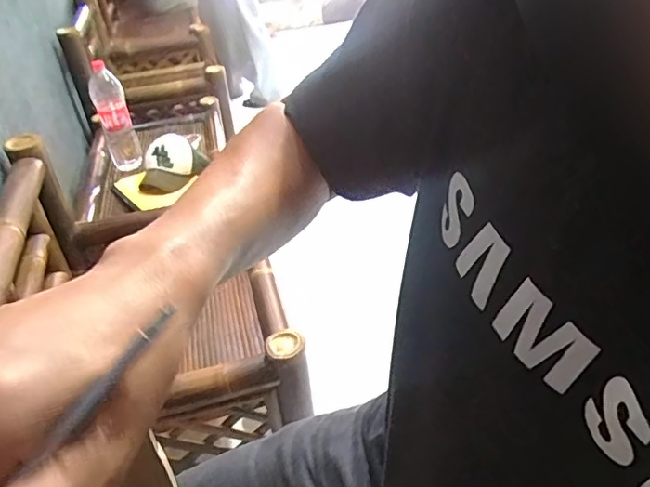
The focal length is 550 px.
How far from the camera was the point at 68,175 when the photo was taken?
1617mm

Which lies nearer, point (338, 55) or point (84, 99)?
point (338, 55)

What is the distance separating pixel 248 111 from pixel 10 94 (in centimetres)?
137.2

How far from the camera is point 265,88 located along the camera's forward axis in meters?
2.678

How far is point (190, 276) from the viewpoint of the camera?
23.9 cm

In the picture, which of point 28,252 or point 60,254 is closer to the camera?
point 28,252

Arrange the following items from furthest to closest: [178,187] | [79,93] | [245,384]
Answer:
[79,93], [178,187], [245,384]

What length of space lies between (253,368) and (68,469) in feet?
2.409

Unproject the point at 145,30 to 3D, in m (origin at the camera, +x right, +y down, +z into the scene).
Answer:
(-0.789, -0.936, 2.412)

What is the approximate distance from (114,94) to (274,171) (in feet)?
4.368

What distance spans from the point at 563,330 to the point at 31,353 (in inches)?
8.02

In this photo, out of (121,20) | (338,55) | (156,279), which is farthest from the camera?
(121,20)

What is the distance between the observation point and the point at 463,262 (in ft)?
0.923

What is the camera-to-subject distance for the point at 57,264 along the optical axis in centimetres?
110.4

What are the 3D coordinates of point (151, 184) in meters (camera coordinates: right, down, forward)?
(-0.449, -0.153, 1.423)

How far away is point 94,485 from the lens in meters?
0.173

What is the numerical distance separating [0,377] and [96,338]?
0.107ft

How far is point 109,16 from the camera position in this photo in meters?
2.544

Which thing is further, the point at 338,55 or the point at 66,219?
the point at 66,219

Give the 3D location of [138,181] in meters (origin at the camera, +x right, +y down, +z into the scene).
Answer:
(-0.492, -0.163, 1.452)

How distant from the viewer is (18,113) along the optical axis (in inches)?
50.92

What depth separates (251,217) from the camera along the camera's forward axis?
31.7 centimetres

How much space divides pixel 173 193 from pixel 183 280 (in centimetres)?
121.9
